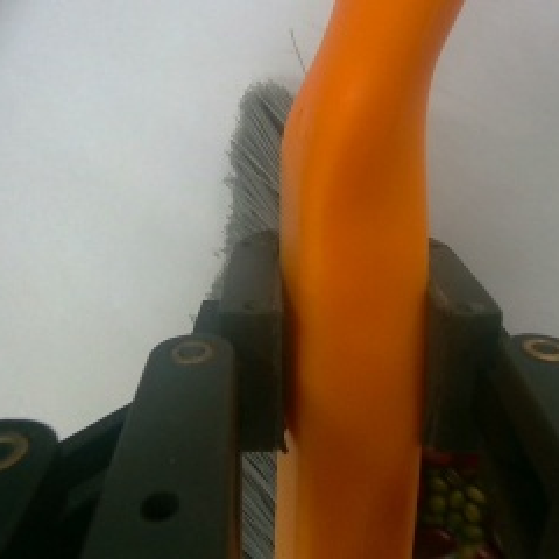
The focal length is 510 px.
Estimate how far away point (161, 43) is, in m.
0.15
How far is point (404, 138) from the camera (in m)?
0.07
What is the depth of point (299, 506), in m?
0.08
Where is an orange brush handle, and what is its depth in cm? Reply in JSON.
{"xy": [352, 224], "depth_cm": 7.3}
